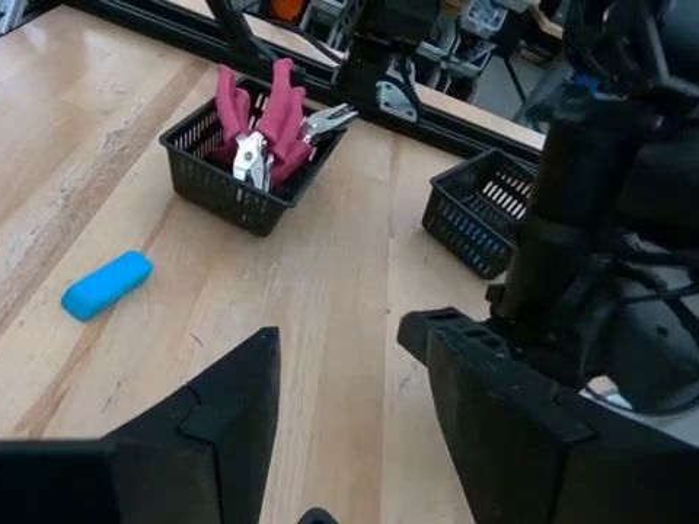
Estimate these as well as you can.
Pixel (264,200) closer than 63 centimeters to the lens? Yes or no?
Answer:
Yes
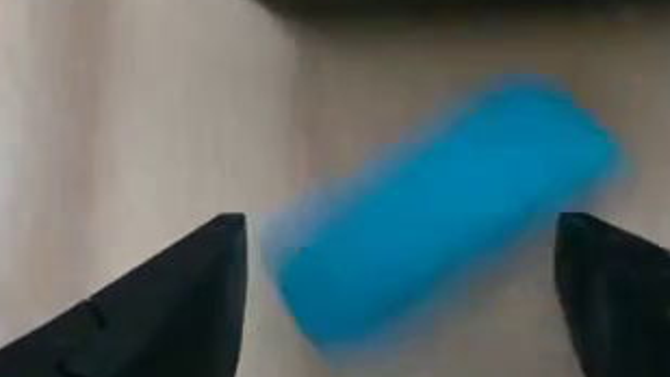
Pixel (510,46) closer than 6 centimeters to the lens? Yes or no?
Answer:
No
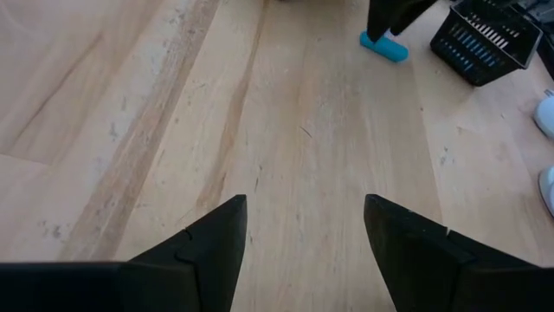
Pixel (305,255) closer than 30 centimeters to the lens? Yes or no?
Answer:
Yes
